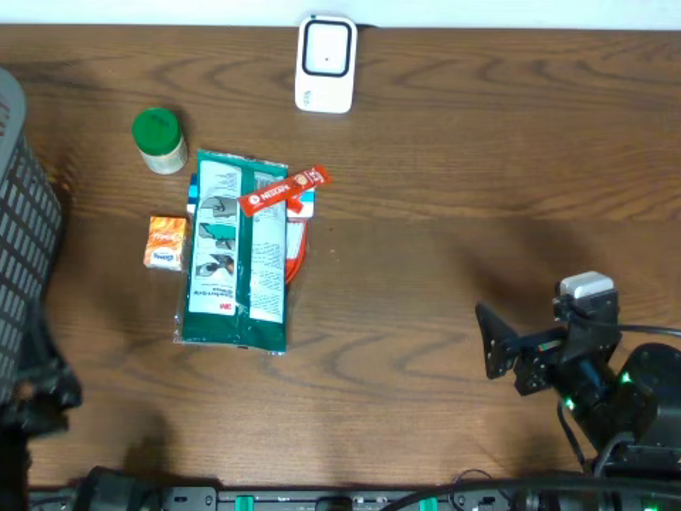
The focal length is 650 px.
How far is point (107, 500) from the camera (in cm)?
68.3
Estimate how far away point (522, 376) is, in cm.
64.8
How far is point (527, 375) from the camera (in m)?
0.640
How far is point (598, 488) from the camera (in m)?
0.539
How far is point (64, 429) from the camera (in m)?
0.496
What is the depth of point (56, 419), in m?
0.471
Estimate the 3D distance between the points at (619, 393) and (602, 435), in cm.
5.6
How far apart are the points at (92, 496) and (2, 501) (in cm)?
27.2
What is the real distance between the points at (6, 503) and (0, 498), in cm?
0.5
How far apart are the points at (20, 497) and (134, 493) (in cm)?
26.3
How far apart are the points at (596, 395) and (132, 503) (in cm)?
47.8
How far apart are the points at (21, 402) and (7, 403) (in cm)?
1.0
